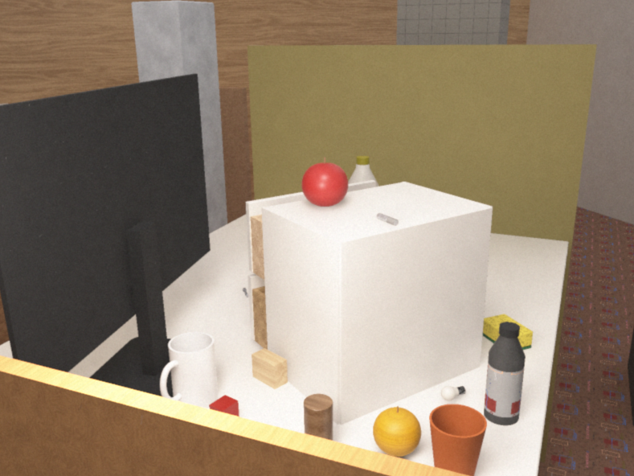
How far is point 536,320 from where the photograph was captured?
1.31 metres

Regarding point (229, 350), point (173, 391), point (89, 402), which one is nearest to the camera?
point (89, 402)

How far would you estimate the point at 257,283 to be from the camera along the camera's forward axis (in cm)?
119.1

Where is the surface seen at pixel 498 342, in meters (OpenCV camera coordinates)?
(0.278, 0.159, 0.944)

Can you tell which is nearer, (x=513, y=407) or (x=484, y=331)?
(x=513, y=407)

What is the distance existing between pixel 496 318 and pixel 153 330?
0.67 metres

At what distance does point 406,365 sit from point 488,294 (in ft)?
1.62

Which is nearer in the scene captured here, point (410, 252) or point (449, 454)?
point (449, 454)

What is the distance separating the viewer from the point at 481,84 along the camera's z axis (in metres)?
1.75

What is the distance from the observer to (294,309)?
1.02 metres

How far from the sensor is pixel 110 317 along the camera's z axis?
99.2 cm

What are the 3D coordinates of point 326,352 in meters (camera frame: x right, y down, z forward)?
(0.015, 0.178, 0.960)

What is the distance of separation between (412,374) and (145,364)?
0.47 metres

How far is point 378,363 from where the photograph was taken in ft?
3.22

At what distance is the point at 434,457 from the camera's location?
0.85 m

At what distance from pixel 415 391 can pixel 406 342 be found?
104 millimetres

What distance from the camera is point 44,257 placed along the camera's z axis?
0.82 meters
